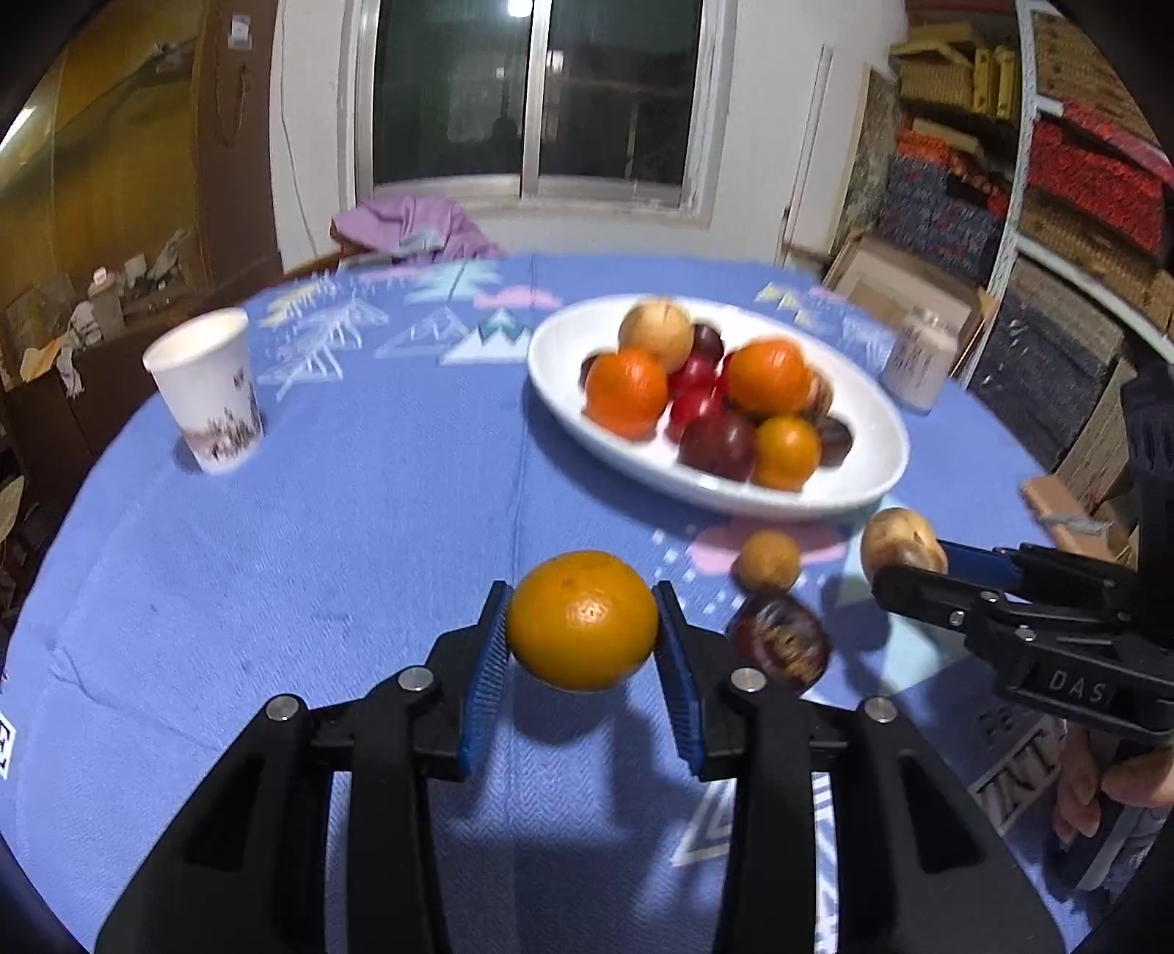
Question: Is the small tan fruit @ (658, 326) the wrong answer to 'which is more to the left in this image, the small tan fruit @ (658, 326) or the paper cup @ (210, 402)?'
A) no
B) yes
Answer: B)

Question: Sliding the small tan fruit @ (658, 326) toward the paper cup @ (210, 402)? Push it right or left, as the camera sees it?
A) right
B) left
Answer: B)

